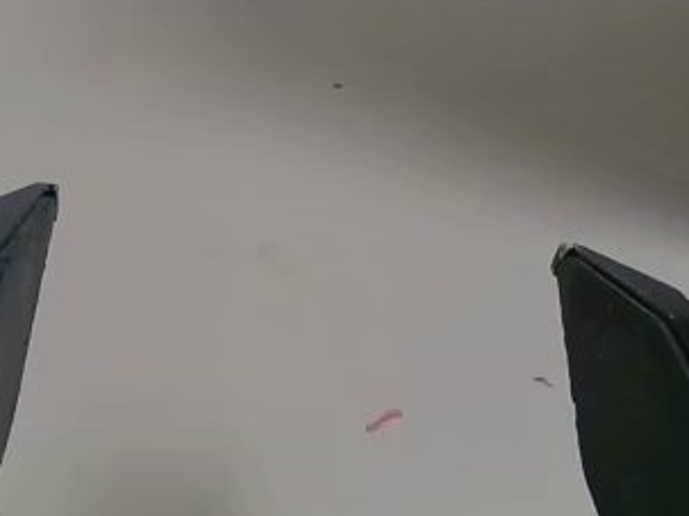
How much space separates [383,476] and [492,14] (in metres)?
0.167

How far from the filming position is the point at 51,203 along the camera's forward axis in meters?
0.100

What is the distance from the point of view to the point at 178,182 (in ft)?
0.762

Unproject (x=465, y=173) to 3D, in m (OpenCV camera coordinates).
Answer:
(0.030, -0.022, 0.233)

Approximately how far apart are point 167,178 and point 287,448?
0.088 m

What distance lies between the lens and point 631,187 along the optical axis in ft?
0.750

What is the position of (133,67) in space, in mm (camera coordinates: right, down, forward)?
(-66, -59, 271)

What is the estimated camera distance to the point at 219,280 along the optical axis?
0.209 m

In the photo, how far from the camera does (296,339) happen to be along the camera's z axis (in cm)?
19.7

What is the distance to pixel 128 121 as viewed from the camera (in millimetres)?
251

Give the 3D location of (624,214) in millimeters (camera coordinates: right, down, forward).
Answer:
(67, -11, 222)

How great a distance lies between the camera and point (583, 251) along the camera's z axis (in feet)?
0.354

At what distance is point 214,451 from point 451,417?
47mm

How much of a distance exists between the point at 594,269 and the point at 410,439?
0.084 m

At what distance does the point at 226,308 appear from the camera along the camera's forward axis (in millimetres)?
203

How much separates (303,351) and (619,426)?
0.350 feet

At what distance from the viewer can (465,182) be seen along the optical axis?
0.231m
